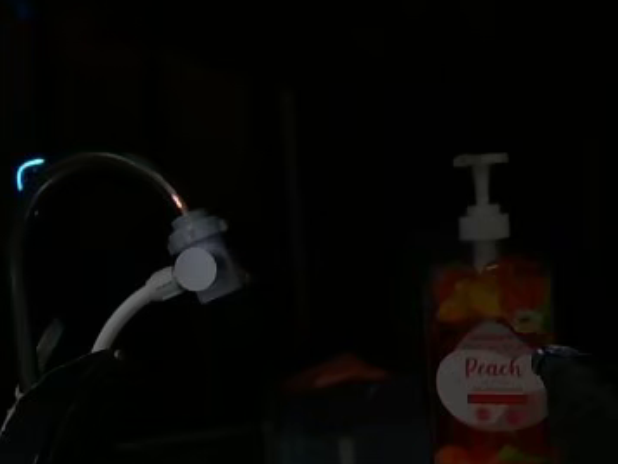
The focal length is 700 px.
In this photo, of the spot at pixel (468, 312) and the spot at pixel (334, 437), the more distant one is the spot at pixel (334, 437).
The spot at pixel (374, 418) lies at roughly 54.1 cm from the camera.
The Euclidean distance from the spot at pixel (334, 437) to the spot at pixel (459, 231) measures 18.8 cm.
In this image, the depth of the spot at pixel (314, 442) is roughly 53.5 cm.
